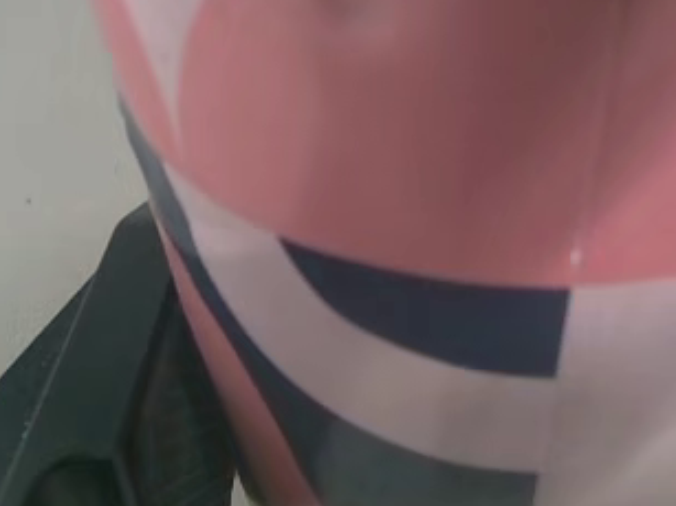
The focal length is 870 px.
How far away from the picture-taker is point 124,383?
6.3cm

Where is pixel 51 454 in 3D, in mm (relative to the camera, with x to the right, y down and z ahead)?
(-19, 13, 61)

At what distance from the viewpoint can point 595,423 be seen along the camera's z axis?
2.22 inches

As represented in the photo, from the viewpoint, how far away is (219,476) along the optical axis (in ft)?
0.246

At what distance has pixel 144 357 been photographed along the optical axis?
0.064m

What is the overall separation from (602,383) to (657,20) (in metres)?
0.023

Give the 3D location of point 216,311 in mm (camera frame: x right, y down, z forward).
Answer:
(-8, 4, 62)

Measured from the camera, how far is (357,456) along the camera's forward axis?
61 millimetres

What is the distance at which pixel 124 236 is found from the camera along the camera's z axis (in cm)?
7.3

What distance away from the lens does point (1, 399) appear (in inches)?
2.57

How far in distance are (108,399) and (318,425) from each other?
0.048 ft

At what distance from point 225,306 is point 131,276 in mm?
12

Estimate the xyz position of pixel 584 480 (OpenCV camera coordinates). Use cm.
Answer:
(1.7, 1.5, 5.9)

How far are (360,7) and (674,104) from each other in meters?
0.019

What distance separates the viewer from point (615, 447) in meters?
0.058

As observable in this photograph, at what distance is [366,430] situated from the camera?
0.059 metres
